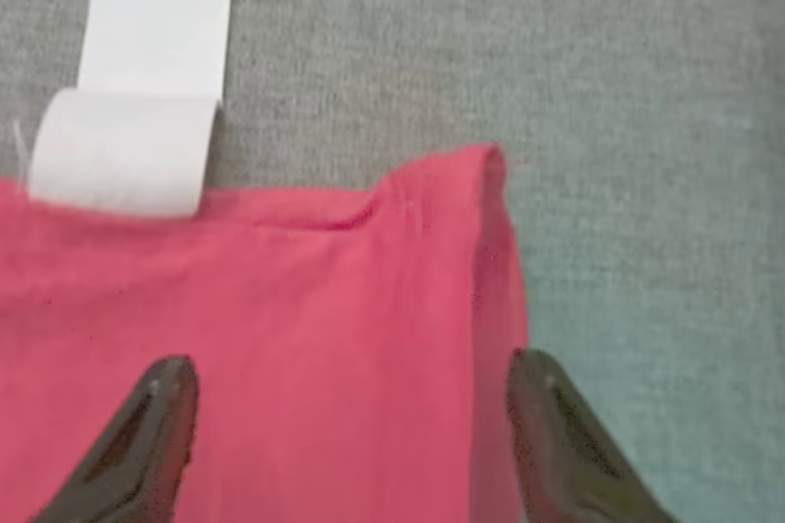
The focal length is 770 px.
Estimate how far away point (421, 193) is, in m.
0.12
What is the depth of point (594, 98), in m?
0.14
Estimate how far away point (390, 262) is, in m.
0.12
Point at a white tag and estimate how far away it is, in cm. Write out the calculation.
Position in the image: (126, 126)
Edge pixels: (81, 57), (223, 87)
Size in pixels = √((223 − 81)² + (87 − 57)²) = 145 px
Real size ≈ 2.5 cm
Depth = focal length × real size / size in pixels = 770 × 2.5 / 145 = 13.3 cm
